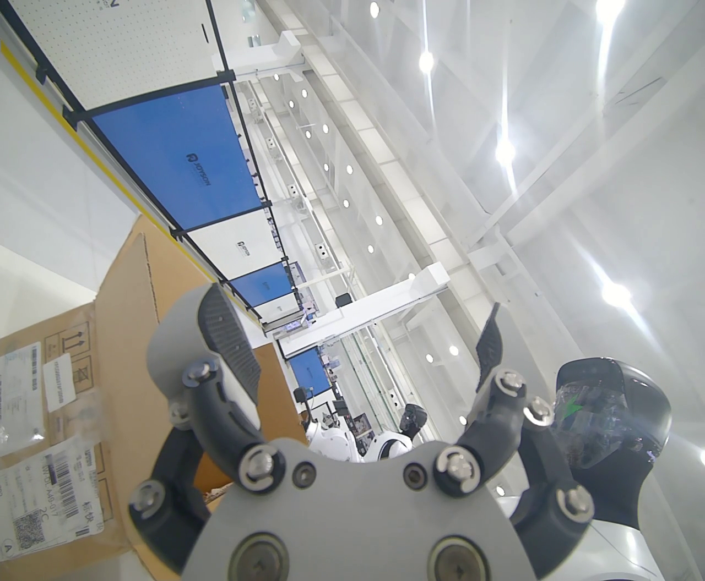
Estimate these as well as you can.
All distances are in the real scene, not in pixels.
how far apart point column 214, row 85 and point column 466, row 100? 15.2 feet
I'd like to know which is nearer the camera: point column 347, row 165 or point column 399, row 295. point column 399, row 295
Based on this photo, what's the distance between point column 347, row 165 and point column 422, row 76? 10.9 feet
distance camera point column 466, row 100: 15.6 feet
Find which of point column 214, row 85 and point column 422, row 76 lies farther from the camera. point column 422, row 76
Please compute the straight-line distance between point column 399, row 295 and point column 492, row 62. 15.7 feet
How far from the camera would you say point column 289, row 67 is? 25.0 feet
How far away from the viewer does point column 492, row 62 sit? 13.5 feet
